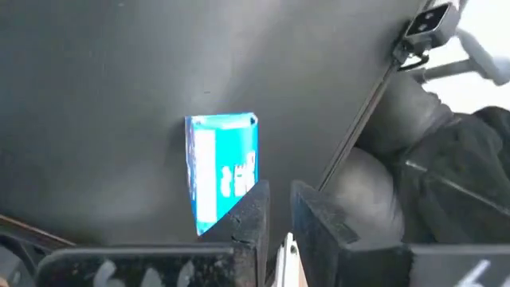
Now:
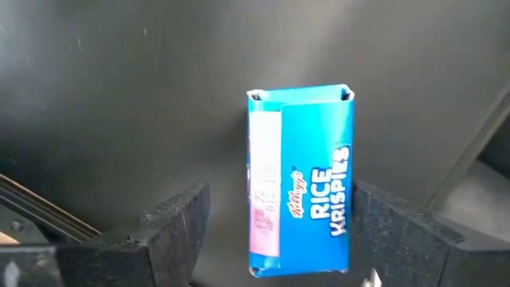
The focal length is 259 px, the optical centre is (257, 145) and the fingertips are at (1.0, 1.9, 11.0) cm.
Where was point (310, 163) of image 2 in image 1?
[233, 162]
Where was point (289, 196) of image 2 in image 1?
[220, 185]
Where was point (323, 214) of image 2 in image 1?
[242, 192]
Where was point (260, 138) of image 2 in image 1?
[202, 148]
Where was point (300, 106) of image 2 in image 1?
[226, 130]
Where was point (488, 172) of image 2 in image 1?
[361, 155]
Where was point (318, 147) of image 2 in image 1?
[237, 153]
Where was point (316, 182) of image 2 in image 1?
[237, 174]
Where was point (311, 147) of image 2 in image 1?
[233, 153]
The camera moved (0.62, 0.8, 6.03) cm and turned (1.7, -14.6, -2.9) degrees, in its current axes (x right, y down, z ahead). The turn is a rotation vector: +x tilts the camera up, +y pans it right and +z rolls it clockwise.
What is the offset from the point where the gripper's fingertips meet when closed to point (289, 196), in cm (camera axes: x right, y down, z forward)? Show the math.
Match in image 1: (220, 185)
Lens distortion: small
Corrected for the turn = (220, 185) rotated by (-1.7, 14.6, 2.9) degrees = (284, 192)
Parallax in x = 284 - 289 = -5 px, too small to triangulate
Depth: about 10.4 cm
Right of the camera = (x - centre x) * depth / focal length = (289 - 257) * 10.4 / 259 = 1.3 cm
Down from the camera = (y - centre y) * depth / focal length = (196 - 145) * 10.4 / 259 = 2.0 cm
From the fingertips = (right, down, depth) - fingertips = (1.3, 2.0, 10.4) - (1.0, 1.9, 11.0) = (0.3, 0.1, -0.6) cm
Between the fingers? yes
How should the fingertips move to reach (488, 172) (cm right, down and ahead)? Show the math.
Match in image 1: (361, 155)
Lens distortion: small
Corrected for the turn = (361, 155) rotated by (-1.7, 14.6, 2.9) degrees = (448, 173)
Parallax in x = 448 - 488 = -40 px
Pixels from centre = 448 - 257 = 191 px
Depth = (focal length * move right - pixels from centre * move ahead) / parallax = (259 * 0.62 - 191 * 6.03) / (-40) = (160.58 - 1151.73) / (-40) = -991.15 / (-40) = 24.8 cm
Right of the camera: about 22.4 cm
Down from the camera: about 2.6 cm
From the fingertips = (right, down, depth) - fingertips = (22.4, 2.6, 24.8) - (1.0, 1.9, 11.0) = (21.4, 0.7, 13.8) cm
Between the fingers? no
